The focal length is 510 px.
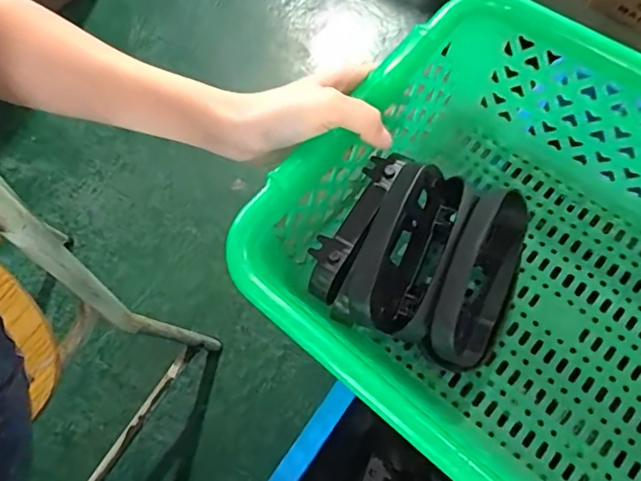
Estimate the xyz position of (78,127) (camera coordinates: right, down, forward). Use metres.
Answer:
(-0.519, -0.241, 1.082)

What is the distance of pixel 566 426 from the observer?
32.4 cm

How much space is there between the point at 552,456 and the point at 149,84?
0.339 m

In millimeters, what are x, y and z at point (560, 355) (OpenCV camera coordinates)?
(156, 75, 340)

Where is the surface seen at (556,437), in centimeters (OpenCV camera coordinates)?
(14.5, 12.1, 32.3)

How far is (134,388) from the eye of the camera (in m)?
0.915

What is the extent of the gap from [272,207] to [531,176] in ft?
0.701

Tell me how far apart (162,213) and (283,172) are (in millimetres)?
784

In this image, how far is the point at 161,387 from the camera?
797 millimetres

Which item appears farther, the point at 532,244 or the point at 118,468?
the point at 118,468

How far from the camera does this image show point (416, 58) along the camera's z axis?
337 mm

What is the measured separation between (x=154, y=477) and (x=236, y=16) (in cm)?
100.1

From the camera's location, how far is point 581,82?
0.342 meters

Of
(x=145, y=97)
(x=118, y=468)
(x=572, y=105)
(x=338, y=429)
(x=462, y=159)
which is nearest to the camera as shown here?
(x=145, y=97)

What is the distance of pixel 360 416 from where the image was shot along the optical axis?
1.730ft

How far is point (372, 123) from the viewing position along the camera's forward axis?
0.310 metres

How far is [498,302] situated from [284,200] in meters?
0.156

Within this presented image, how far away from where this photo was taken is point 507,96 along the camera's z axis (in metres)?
0.385

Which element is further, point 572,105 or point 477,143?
point 477,143

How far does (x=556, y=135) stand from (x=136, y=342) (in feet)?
2.592

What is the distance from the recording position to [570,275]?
36.0cm

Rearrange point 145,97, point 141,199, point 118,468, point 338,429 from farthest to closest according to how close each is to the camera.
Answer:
point 141,199 > point 118,468 > point 338,429 > point 145,97
